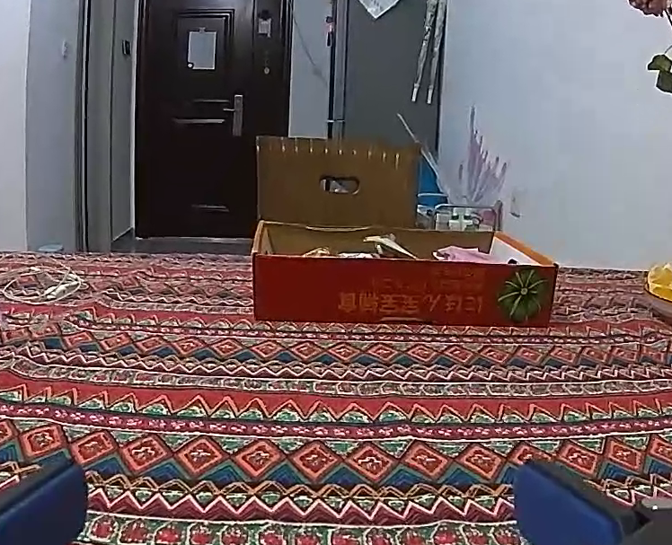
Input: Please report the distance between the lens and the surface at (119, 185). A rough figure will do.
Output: Maybe 4.7 m.
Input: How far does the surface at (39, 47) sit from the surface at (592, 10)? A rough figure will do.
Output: About 2.4 m, straight-line.
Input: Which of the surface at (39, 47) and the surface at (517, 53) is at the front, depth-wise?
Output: The surface at (517, 53) is closest.
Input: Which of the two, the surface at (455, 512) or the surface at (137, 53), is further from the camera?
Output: My answer is the surface at (137, 53).
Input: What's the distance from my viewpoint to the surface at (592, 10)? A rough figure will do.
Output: Maybe 1.6 m.
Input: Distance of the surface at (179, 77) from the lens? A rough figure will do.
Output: Maybe 4.9 m.
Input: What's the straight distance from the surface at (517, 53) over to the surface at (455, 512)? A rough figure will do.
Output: ~2.2 m
